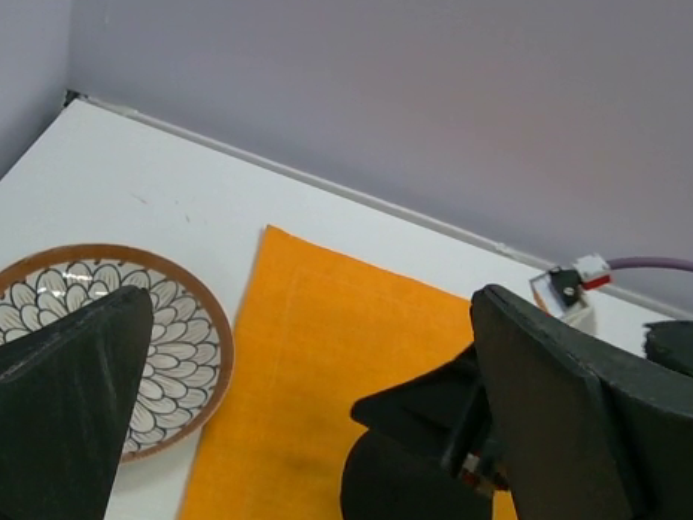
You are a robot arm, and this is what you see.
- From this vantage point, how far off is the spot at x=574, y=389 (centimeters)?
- 9.1cm
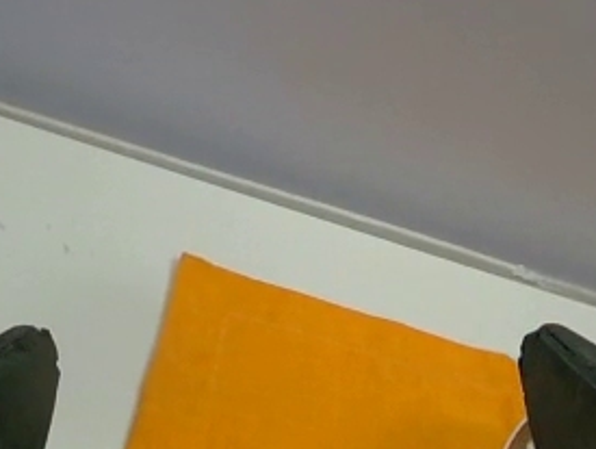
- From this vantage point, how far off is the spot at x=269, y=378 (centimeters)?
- 60.6cm
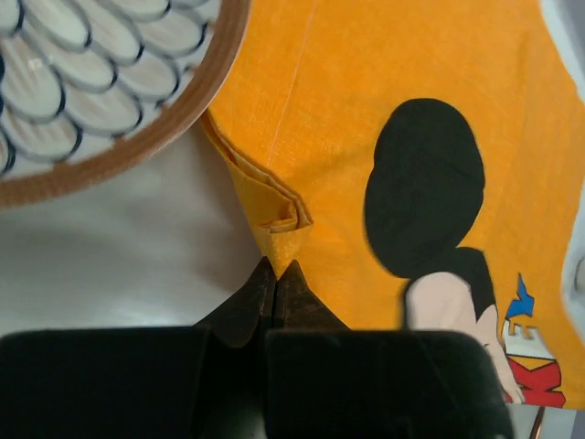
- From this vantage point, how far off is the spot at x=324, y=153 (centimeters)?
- 22.5cm
